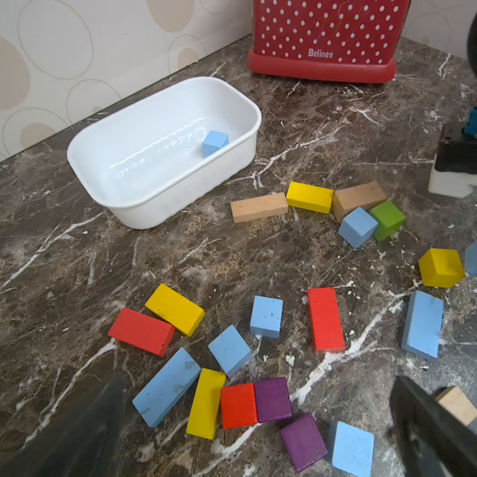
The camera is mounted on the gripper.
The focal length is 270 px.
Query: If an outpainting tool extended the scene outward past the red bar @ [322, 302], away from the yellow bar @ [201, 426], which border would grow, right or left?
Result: right
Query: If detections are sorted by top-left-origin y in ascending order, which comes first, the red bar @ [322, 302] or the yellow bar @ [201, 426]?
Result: the red bar
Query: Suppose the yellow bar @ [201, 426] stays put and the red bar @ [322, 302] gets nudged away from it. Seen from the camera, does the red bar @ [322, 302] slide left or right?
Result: right
